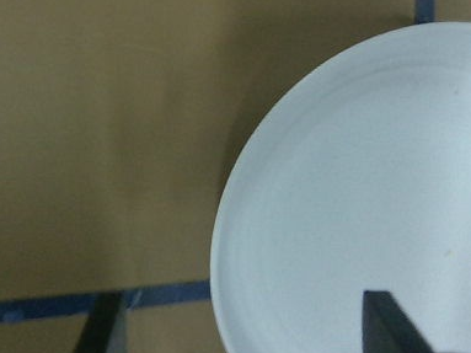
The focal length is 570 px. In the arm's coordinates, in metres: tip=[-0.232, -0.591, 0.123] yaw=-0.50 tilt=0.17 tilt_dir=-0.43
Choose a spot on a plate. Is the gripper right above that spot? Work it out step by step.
Plate: pixel (416, 171)
Where the gripper would land: (179, 205)
Gap right in the picture ≈ 0.122 m
Gap up in the picture ≈ 0.013 m
Picture right, in the arm's axes = (cos(yaw), sin(yaw)) = (cos(-0.50), sin(-0.50)) = (0.878, -0.479)
Picture up, in the arm's axes = (-sin(yaw), cos(yaw)) = (0.479, 0.878)
Move = gap right × picture right + gap up × picture up = 0.122 × (0.878, -0.479) + 0.013 × (0.479, 0.878) = (0.113, -0.047) m
New position = tip + move = (-0.232, -0.591) + (0.113, -0.047) = (-0.119, -0.638) m
Distance to move = √(0.113² + (-0.047)²) = 0.122 m
Lined up (within 0.02 m)? 0.122 ≥ 0.02, so no
